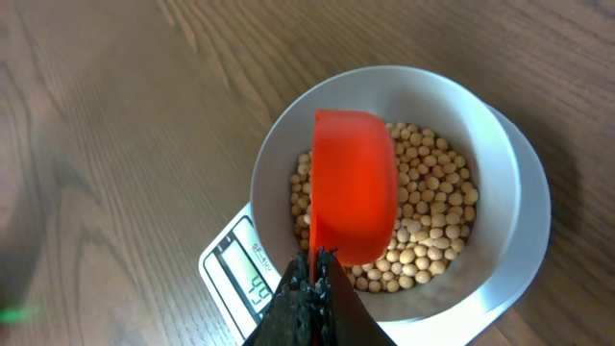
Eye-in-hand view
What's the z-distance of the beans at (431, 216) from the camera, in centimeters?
16.1 cm.
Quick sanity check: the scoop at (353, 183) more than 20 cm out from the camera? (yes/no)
No.
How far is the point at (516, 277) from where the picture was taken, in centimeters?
14.9 cm.
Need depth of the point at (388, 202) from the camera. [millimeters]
104 mm.
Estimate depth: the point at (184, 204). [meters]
0.283 m.
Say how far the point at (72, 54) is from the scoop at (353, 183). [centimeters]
50.5 cm.
